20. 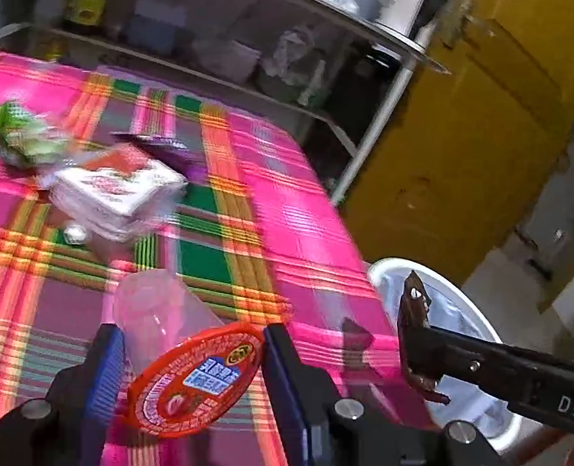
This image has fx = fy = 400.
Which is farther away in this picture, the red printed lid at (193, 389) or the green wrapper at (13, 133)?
The green wrapper.
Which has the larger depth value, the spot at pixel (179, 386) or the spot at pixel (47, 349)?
The spot at pixel (47, 349).
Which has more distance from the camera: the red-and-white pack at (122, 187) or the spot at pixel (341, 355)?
The spot at pixel (341, 355).
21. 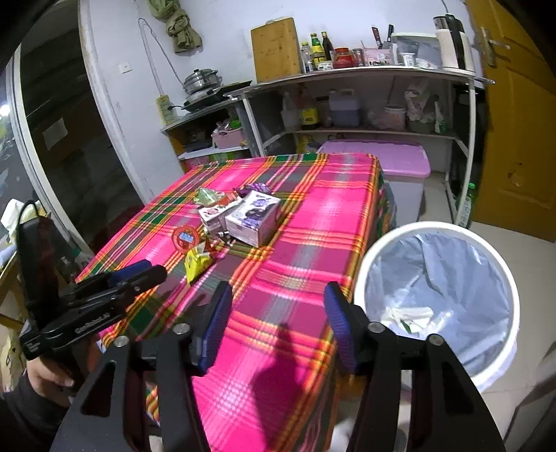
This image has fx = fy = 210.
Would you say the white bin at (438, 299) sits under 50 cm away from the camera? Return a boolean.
True
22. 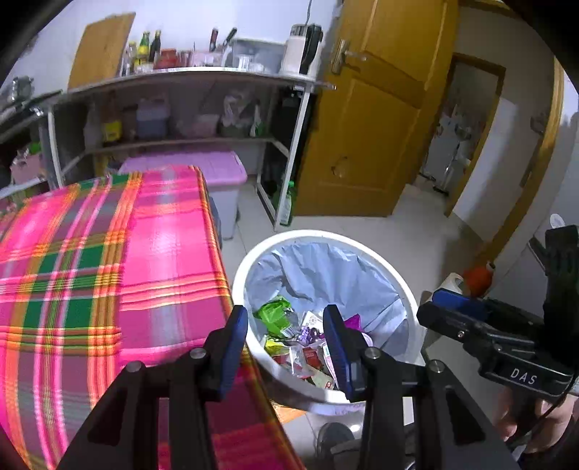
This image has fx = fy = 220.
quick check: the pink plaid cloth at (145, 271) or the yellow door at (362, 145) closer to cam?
The pink plaid cloth.
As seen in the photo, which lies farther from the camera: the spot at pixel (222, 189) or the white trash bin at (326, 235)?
The spot at pixel (222, 189).
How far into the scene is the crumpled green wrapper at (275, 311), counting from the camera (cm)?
29.0 cm.
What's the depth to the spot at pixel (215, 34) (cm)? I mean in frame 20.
109.6 cm.
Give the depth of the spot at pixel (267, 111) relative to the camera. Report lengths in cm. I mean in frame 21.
106.6 cm.
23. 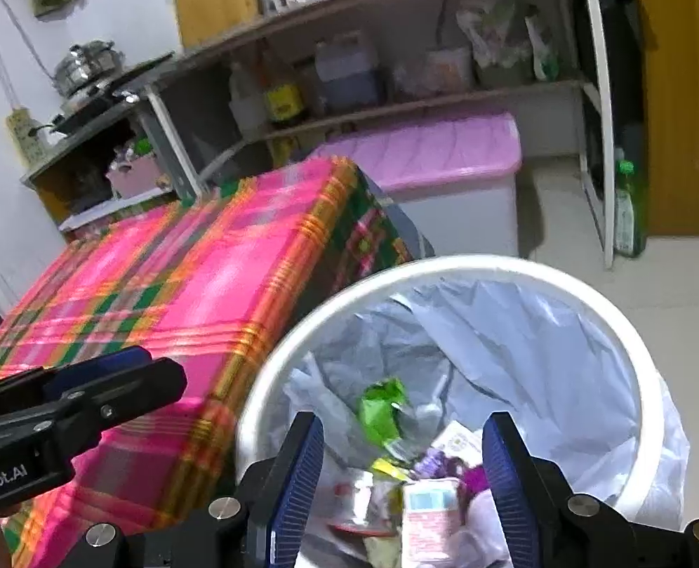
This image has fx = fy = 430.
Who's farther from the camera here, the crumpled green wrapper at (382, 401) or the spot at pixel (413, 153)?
The spot at pixel (413, 153).
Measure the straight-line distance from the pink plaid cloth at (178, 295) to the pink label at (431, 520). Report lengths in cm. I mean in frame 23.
27.5 cm.
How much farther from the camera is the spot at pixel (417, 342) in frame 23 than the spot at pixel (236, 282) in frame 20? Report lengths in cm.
9.2 cm.
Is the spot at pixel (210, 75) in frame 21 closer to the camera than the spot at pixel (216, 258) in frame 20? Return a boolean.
False
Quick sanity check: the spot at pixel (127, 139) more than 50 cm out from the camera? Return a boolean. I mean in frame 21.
True
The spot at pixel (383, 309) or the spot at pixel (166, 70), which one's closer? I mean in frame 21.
The spot at pixel (383, 309).
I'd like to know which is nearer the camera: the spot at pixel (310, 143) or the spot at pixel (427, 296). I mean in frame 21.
The spot at pixel (427, 296).
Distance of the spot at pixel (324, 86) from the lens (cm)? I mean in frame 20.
127.1 cm.
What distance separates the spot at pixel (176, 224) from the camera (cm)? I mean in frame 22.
24.8 cm.
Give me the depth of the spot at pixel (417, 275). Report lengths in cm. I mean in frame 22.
112.1 cm.
